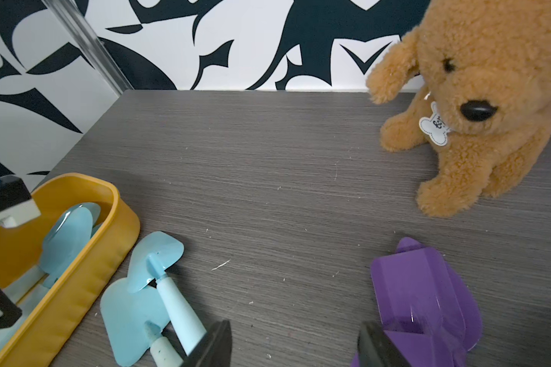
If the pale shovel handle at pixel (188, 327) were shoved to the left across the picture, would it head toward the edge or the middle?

The edge

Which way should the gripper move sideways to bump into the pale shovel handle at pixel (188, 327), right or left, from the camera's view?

Left

